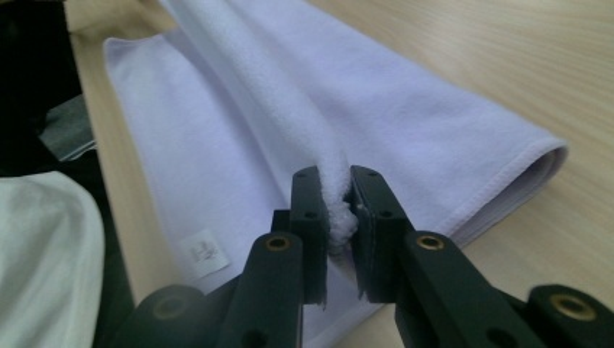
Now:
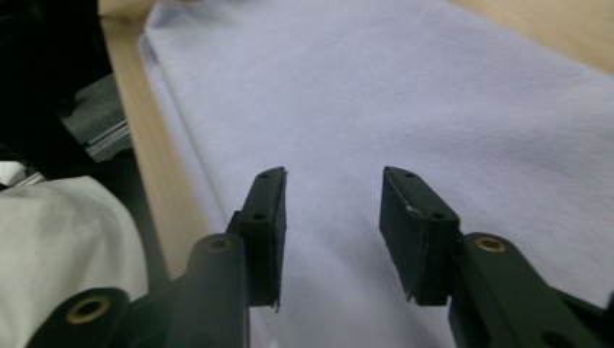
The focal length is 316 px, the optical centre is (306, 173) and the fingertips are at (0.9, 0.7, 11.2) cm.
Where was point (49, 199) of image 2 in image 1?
[21, 184]
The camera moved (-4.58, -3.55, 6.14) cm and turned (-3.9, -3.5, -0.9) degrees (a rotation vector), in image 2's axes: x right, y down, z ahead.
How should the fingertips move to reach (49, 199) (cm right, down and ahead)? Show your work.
Same point in image 1: (21, 184)
Lens distortion: small
Corrected for the turn = (21, 184) rotated by (3.9, 3.5, 0.9) degrees = (54, 158)
Disparity in y = 158 - 199 = -41 px
Pixels from centre = 158 - 173 = -15 px
Depth = (focal length × move down - pixels from centre × move ahead) / disparity = (316 × (-3.55) - (-15) × 6.14) / (-41) = (-1121.8 - (-92.1)) / (-41) = -1029.7 / (-41) = 25.1 cm
Right of the camera ≈ -20.6 cm
Down from the camera ≈ 2.1 cm
From the fingertips = (right, down, depth) - fingertips = (-20.6, 2.1, 25.1) - (0.9, 0.7, 11.2) = (-21.5, 1.4, 13.9) cm
If I closed now, would that point be between the fingertips? no
